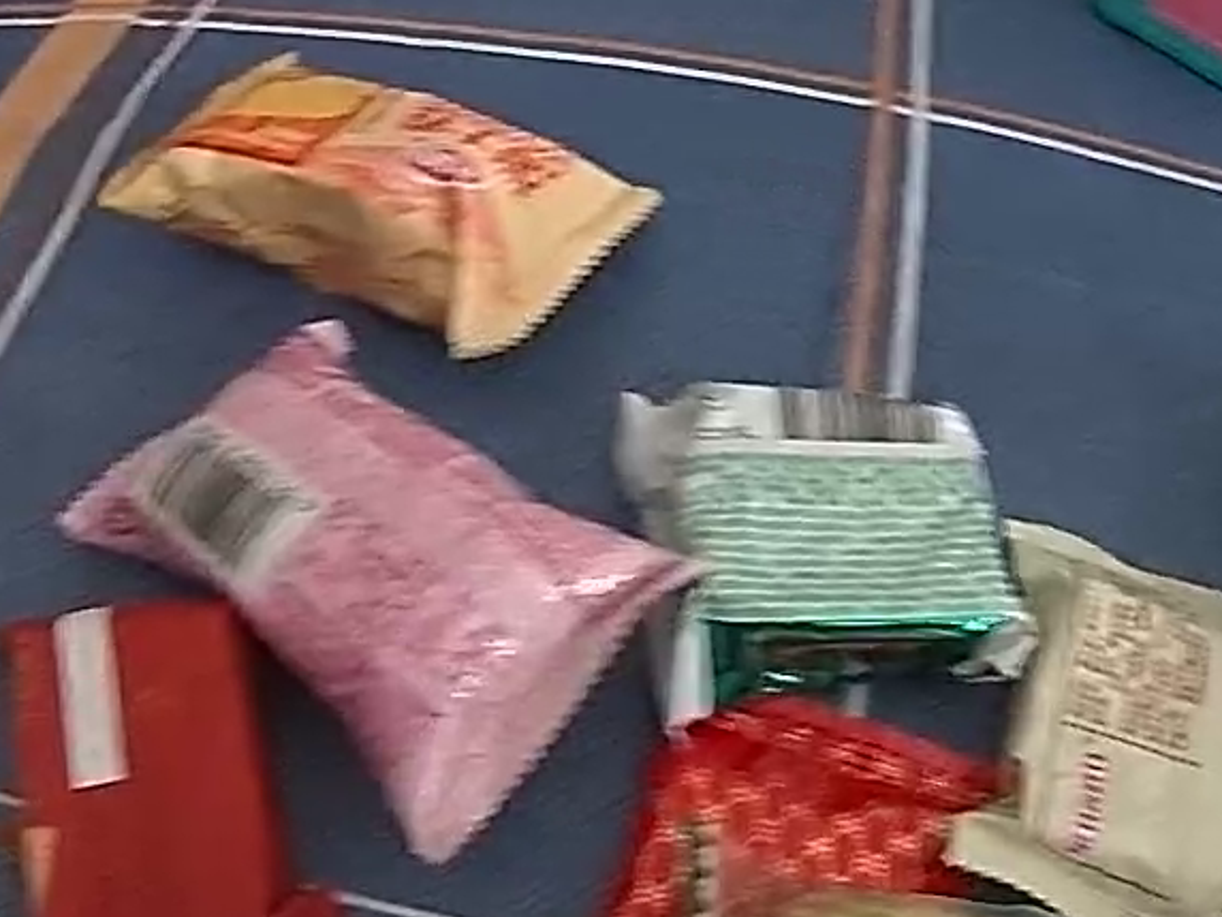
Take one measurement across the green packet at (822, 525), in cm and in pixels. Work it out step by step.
True size ≈ 5.5 cm
Edge pixels: (802, 389), (845, 681)
Size in the image = √((845 − 802)² + (681 − 389)²) = 295 px
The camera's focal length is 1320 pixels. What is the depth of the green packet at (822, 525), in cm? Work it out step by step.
Depth = focal length × true size ÷ size in the image = 1320 × 5.5 ÷ 295 = 24.6 cm
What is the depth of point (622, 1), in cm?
33.3
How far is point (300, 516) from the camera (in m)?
0.210
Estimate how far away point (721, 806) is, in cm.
21.8
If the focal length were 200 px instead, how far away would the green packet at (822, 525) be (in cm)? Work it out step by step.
Depth = focal length × true size ÷ size in the image = 200 × 5.5 ÷ 295 = 3.7 cm
